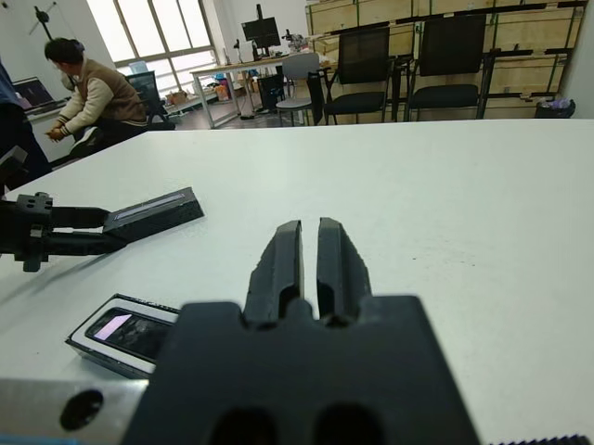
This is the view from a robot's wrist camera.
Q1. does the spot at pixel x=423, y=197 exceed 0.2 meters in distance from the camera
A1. yes

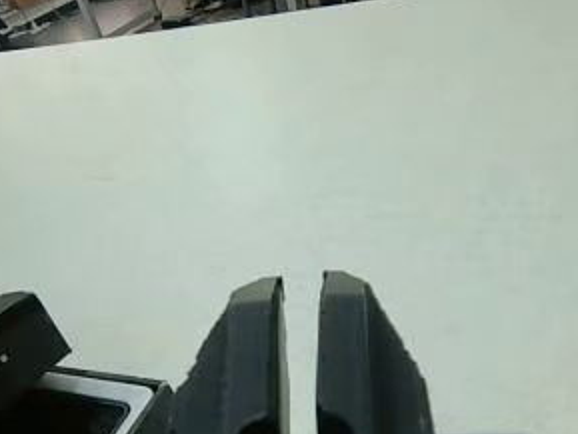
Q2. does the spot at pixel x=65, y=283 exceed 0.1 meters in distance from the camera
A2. yes

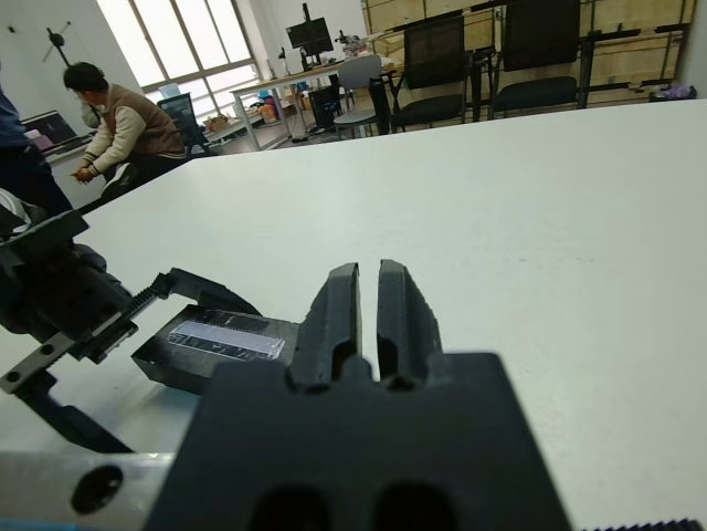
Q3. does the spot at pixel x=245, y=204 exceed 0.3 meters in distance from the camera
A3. yes

